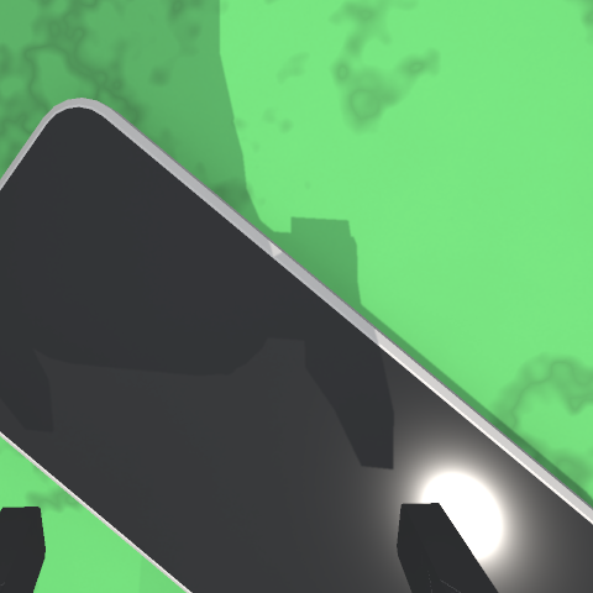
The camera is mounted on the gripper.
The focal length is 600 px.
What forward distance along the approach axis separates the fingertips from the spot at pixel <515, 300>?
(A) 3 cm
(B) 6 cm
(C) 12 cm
(A) 3 cm
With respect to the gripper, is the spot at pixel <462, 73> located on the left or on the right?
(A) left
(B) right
(B) right
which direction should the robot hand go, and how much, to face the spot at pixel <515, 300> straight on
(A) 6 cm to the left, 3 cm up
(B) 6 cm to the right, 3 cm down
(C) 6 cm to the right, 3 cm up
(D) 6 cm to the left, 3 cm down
(C) 6 cm to the right, 3 cm up
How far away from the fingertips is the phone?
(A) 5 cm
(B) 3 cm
(B) 3 cm
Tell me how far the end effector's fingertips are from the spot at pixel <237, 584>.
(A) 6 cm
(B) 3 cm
(B) 3 cm
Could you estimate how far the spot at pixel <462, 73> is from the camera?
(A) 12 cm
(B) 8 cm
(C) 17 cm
(A) 12 cm
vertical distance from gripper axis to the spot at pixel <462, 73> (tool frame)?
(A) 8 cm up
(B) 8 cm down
(A) 8 cm up
